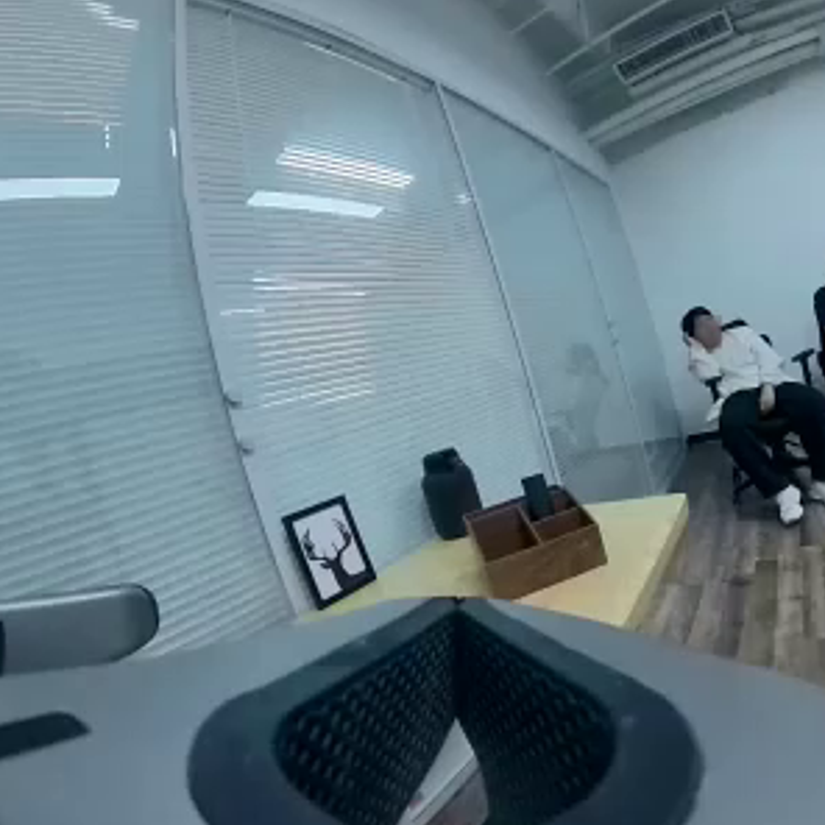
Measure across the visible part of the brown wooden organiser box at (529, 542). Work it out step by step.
True size ≈ 20.6 cm
Edges: (484, 559), (592, 521)
Apparent size = √((592 - 484)² + (559 - 521)²) = 114 px
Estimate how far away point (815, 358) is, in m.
2.601
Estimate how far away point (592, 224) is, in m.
2.706
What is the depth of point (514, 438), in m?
1.503
